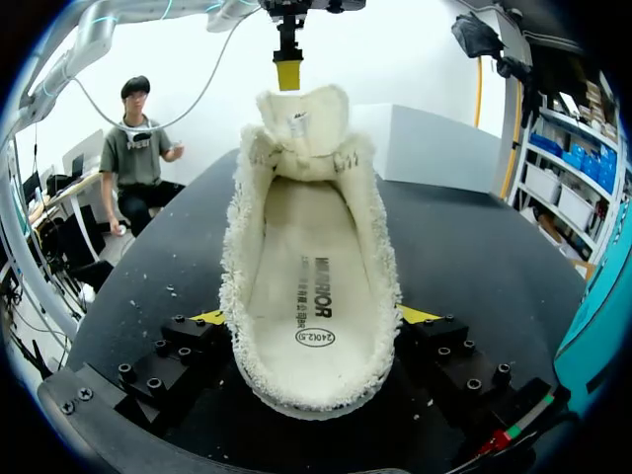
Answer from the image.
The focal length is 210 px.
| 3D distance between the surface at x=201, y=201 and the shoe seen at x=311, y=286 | 235 mm |
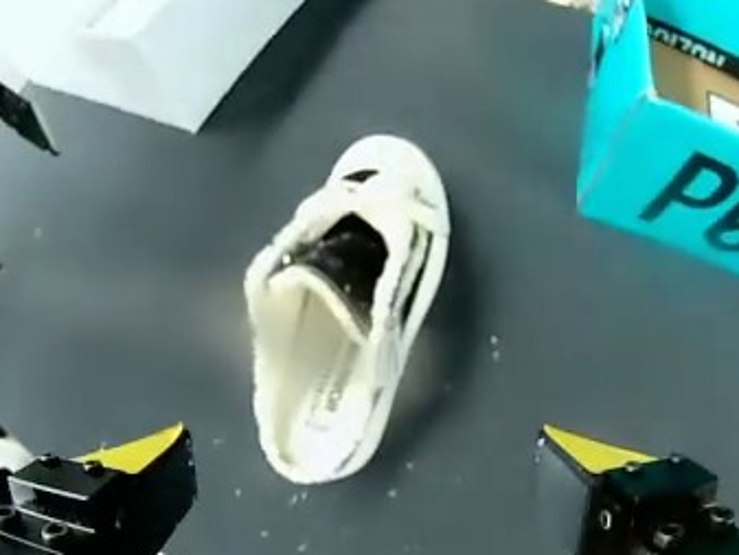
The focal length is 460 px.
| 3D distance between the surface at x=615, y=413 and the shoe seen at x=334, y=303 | 228 mm |
